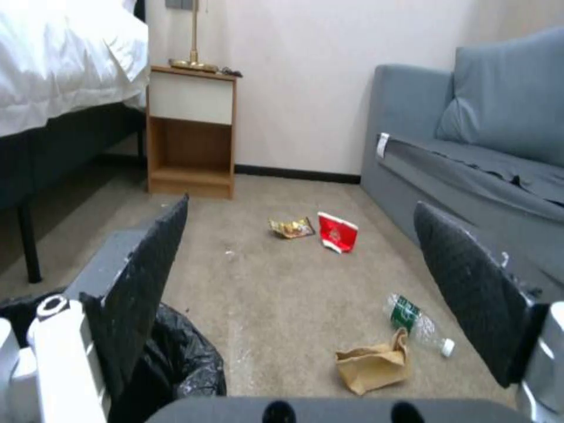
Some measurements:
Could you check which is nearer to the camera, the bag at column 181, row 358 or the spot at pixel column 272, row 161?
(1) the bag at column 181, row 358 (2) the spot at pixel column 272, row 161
1
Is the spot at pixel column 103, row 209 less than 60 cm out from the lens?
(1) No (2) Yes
1
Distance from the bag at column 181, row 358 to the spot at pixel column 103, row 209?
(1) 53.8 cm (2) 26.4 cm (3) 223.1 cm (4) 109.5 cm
4
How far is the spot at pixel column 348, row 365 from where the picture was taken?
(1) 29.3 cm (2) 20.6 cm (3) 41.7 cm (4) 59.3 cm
4
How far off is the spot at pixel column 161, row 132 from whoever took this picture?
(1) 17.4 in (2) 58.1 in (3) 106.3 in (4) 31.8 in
2
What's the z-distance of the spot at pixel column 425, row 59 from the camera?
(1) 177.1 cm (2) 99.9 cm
1
